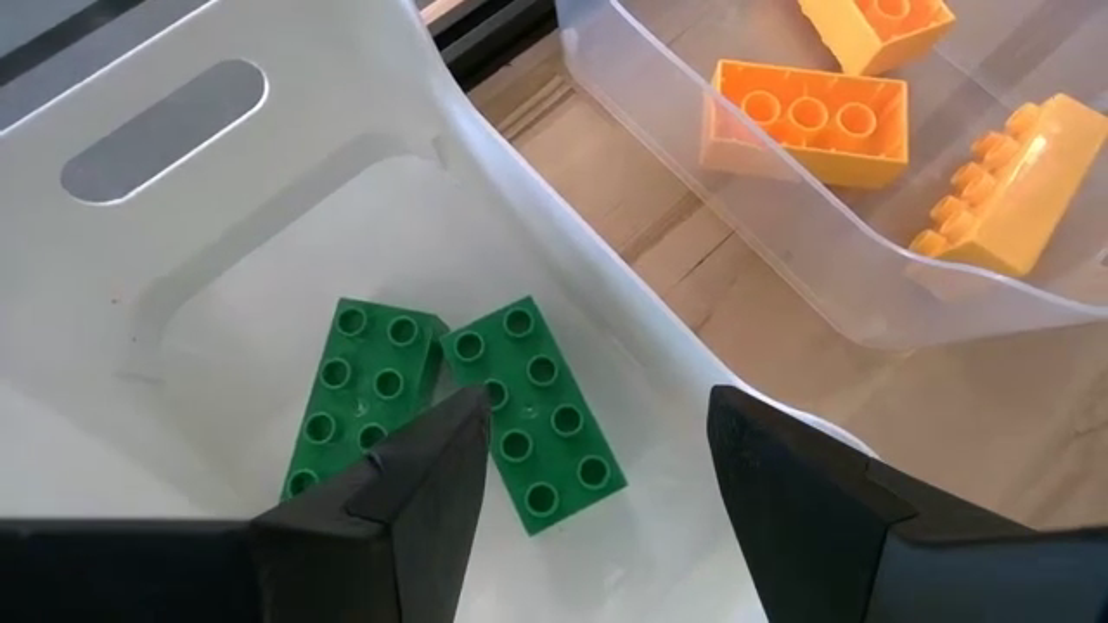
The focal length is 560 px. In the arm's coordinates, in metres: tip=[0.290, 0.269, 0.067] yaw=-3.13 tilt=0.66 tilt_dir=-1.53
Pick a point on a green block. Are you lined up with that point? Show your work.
Green block: pixel (551, 452)
Spot straight below the gripper: (598, 441)
Error right in the image ≈ -0.014 m
Error up in the image ≈ -0.003 m
Image right, in the arm's axes = (cos(yaw), sin(yaw)) = (cos(-3.13), sin(-3.13)) = (-1.000, -0.012)
Image up, in the arm's axes = (-sin(yaw), cos(yaw)) = (0.012, -1.000)
Move = error right * image right + error up * image up = -0.014 * (-1.000, -0.012) + (-0.003) * (0.012, -1.000) = (0.014, 0.003) m
Target = tip + move = (0.290, 0.269) + (0.014, 0.003) = (0.304, 0.272) m
Distance to move = sqrt(0.014^2 + 0.003^2) = 0.014 m
Lined up (within 0.02 m)? 0.014 < 0.02, so yes
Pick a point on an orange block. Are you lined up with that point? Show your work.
Orange block: pixel (994, 222)
Spot straight below the gripper: (598, 441)
Error right in the image ≈ 0.122 m
Error up in the image ≈ 0.064 m
Image right, in the arm's axes = (cos(yaw), sin(yaw)) = (cos(-3.13), sin(-3.13)) = (-1.000, -0.012)
Image up, in the arm's axes = (-sin(yaw), cos(yaw)) = (0.012, -1.000)
Move = error right * image right + error up * image up = 0.122 * (-1.000, -0.012) + 0.064 * (0.012, -1.000) = (-0.121, -0.065) m
Target = tip + move = (0.290, 0.269) + (-0.121, -0.065) = (0.169, 0.204) m
Distance to move = sqrt((-0.121)^2 + (-0.065)^2) = 0.137 m
Lined up (within 0.02 m)? 0.137 >= 0.02, so no
